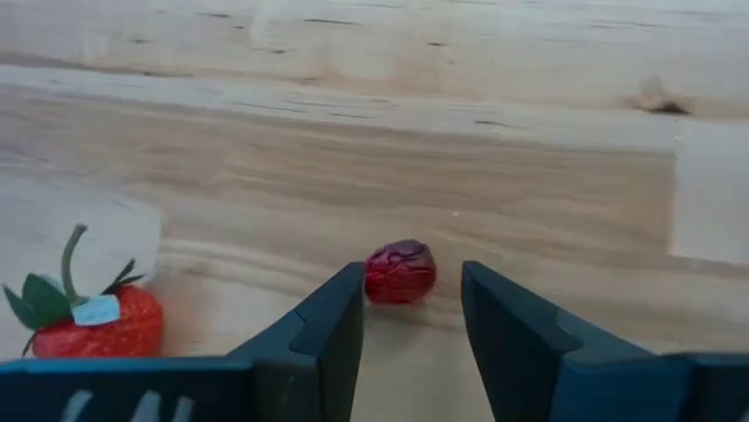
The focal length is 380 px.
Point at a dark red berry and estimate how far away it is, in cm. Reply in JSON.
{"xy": [400, 272], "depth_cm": 11.3}
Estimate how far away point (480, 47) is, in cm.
13.0
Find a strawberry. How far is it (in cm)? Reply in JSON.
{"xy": [88, 322], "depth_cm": 10.4}
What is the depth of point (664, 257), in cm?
11.7
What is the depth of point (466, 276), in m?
0.099
